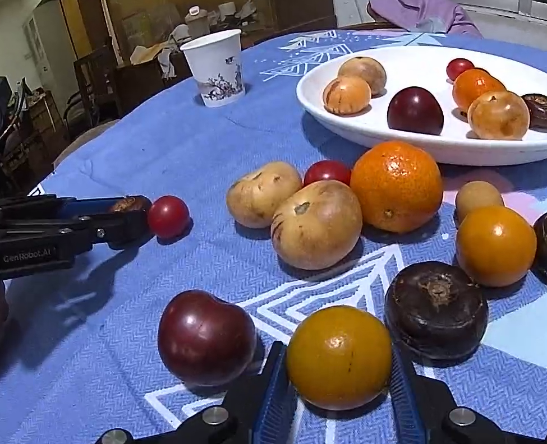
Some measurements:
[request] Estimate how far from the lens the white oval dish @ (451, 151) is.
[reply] 17.4 cm
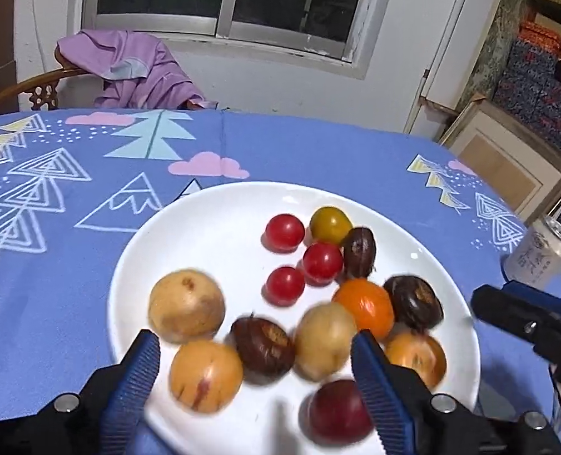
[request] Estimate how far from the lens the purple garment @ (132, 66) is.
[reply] 80.8 cm
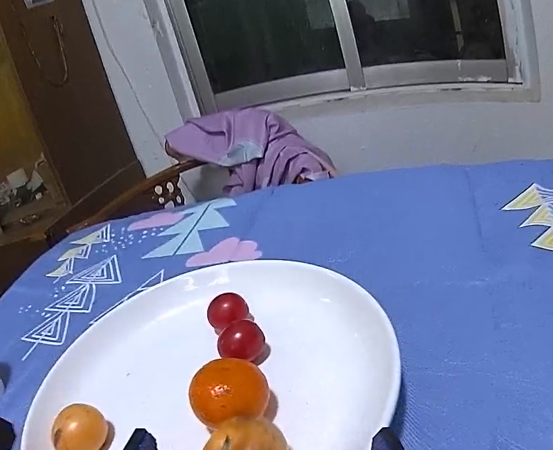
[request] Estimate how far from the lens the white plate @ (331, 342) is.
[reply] 26.8 cm
